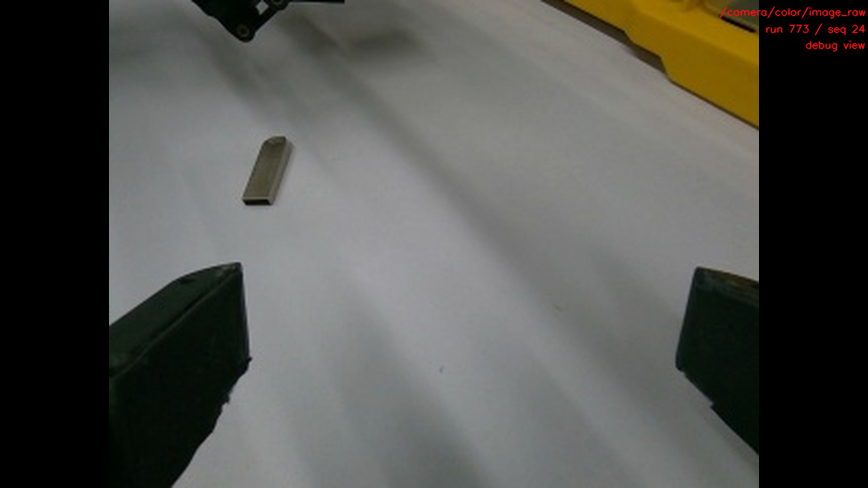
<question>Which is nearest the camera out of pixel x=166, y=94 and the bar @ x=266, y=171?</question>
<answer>bar @ x=266, y=171</answer>
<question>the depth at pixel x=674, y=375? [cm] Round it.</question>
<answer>13</answer>
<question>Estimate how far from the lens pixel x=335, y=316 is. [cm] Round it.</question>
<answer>15</answer>
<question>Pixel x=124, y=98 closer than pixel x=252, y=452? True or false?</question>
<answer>False</answer>
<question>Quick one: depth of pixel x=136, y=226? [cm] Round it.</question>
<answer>19</answer>
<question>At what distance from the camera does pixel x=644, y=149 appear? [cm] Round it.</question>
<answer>18</answer>
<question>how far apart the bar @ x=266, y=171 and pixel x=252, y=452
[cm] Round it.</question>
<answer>11</answer>
